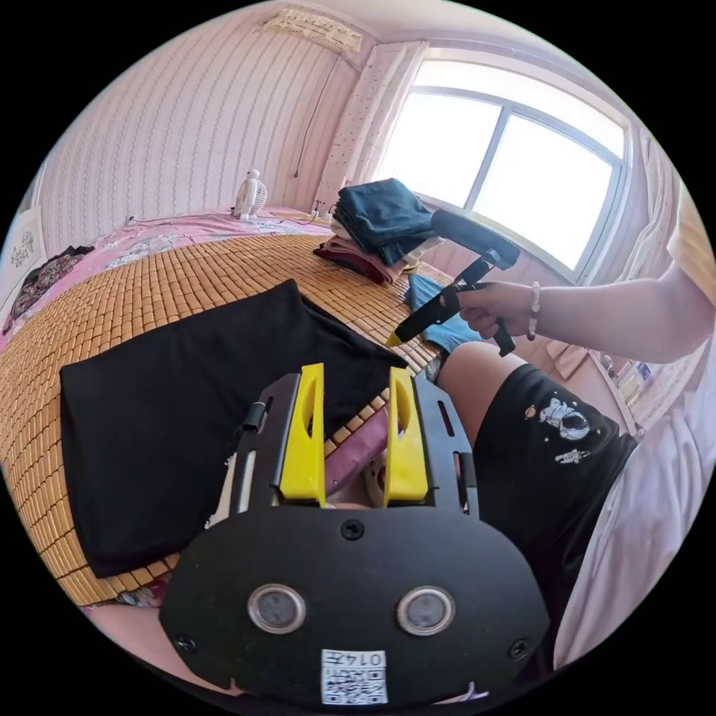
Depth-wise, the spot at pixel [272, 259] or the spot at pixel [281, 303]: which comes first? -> spot at pixel [281, 303]
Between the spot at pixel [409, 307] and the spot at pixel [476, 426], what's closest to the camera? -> spot at pixel [476, 426]
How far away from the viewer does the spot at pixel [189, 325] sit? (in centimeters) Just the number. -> 26.8
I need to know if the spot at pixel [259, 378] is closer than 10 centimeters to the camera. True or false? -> False
